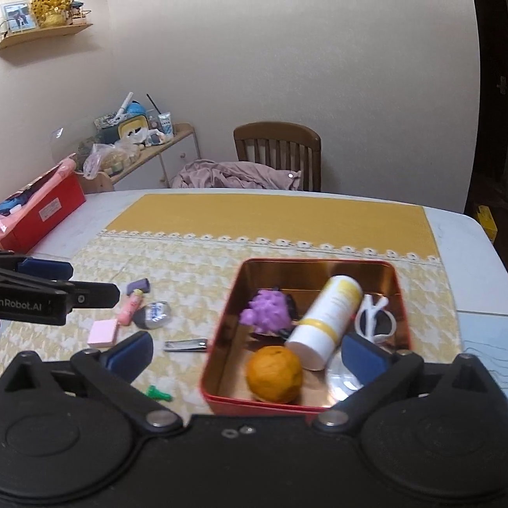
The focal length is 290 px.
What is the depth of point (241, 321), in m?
0.311
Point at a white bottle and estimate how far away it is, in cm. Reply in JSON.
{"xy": [327, 322], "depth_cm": 27.3}
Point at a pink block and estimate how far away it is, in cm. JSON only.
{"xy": [103, 333], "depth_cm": 35.6}
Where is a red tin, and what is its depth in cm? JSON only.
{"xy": [397, 298], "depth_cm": 27.7}
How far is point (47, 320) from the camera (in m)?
0.137
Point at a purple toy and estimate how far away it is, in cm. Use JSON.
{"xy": [265, 310], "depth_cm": 29.9}
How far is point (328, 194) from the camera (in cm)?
58.3
